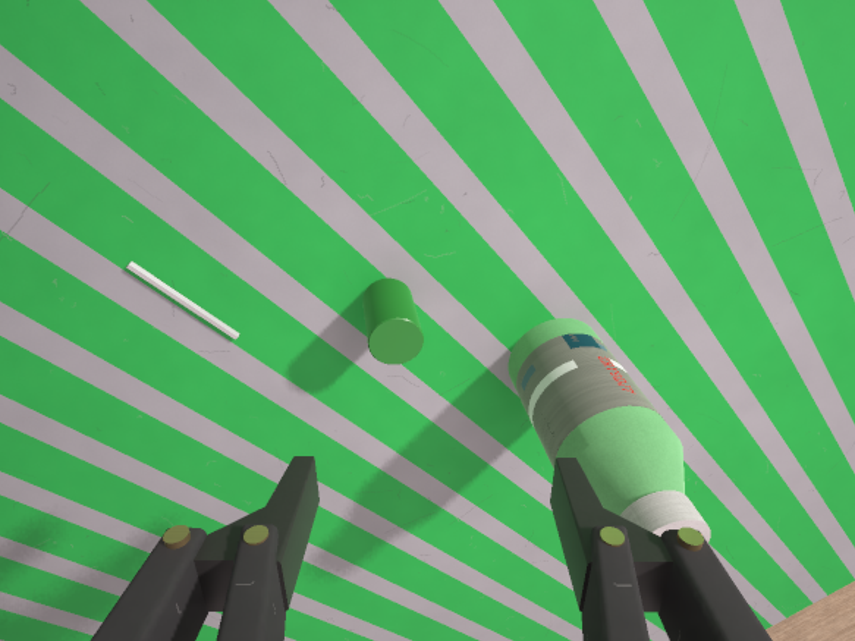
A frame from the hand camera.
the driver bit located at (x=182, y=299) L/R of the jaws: Left.
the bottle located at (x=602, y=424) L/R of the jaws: Right.
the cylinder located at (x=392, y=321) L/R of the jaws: Left.
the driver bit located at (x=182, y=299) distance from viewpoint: 0.227 m.
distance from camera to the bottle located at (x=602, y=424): 0.210 m.
